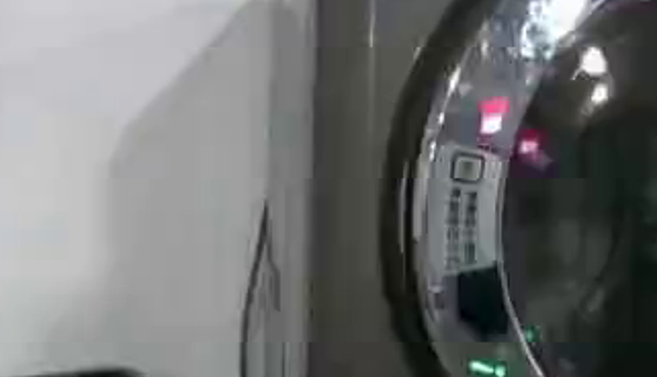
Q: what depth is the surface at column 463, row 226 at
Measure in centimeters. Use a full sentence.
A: The camera is separated from the surface at column 463, row 226 by 53.4 centimeters.
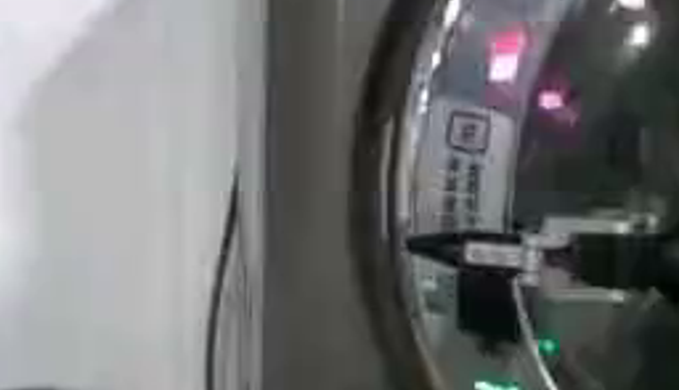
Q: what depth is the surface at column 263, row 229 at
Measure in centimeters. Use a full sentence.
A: The camera is separated from the surface at column 263, row 229 by 55.2 centimeters.
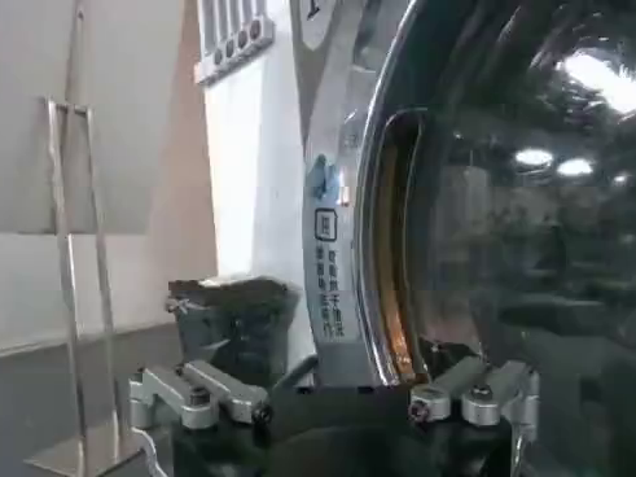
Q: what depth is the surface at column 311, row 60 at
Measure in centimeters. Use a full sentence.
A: The camera is separated from the surface at column 311, row 60 by 35.9 centimeters.
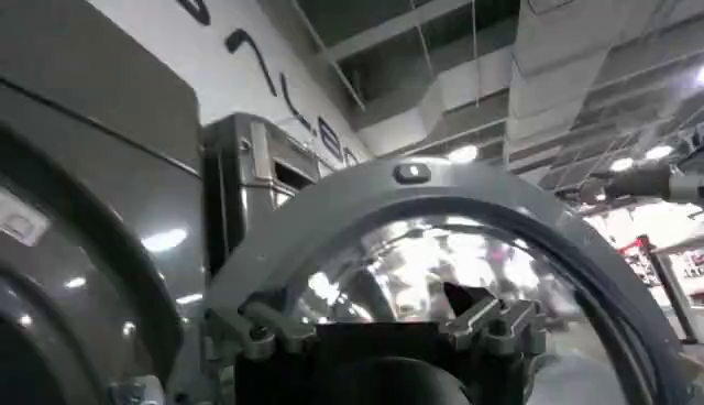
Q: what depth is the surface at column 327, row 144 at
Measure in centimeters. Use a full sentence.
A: The camera is separated from the surface at column 327, row 144 by 386.1 centimeters.
